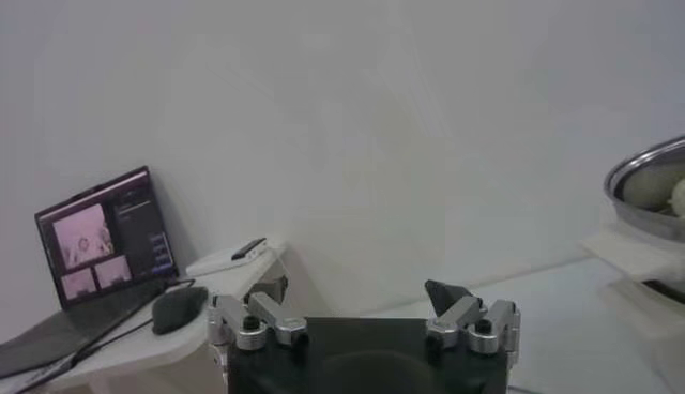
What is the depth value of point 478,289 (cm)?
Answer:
Roughly 66.0 centimeters from the viewpoint.
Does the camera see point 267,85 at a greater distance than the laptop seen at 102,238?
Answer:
no
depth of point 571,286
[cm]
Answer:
56.4 centimeters from the camera.
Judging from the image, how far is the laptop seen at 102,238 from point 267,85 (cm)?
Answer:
I'd say 53.9 centimeters.
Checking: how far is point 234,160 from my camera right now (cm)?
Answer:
I'd estimate 72.8 centimeters.
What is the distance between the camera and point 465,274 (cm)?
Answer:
I'd say 67.7 centimeters.
